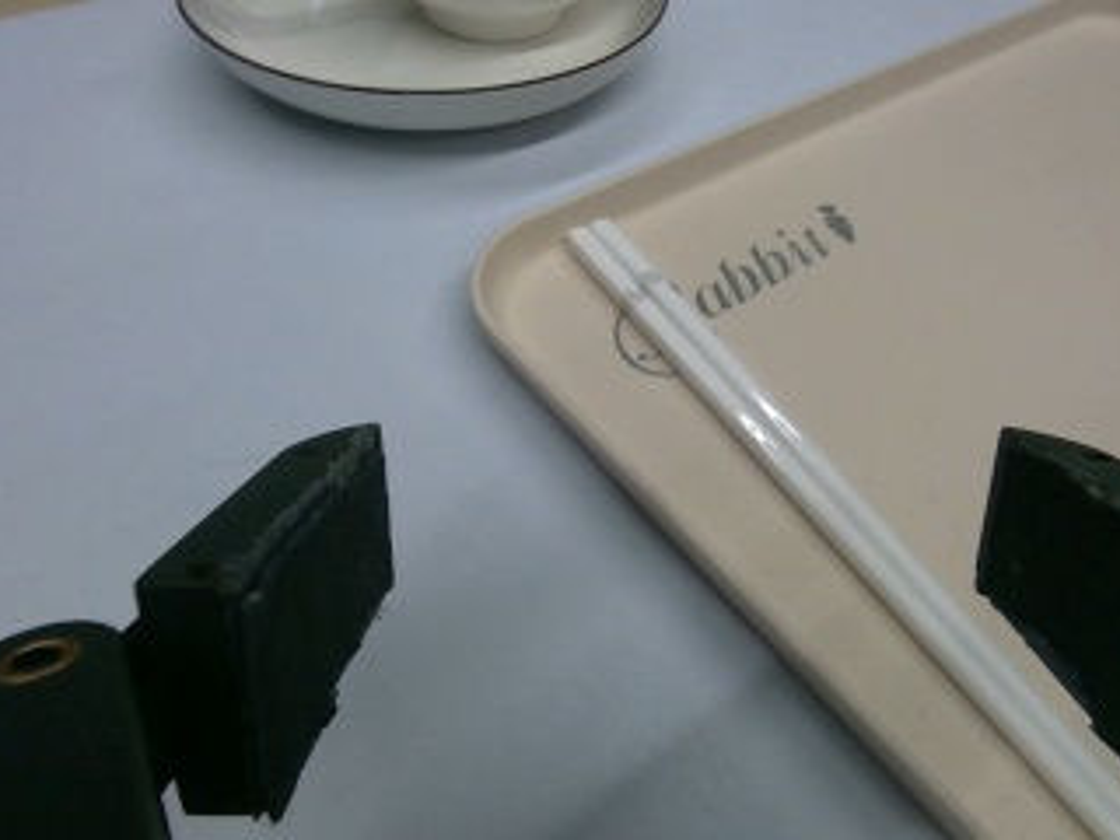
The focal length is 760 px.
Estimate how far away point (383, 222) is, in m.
0.247
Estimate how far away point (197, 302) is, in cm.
22.0
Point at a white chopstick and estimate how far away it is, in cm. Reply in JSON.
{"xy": [806, 477], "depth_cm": 19.1}
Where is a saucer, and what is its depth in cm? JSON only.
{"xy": [355, 61], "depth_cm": 29.4}
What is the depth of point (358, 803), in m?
0.142
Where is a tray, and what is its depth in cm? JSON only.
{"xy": [1030, 236], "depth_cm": 25.9}
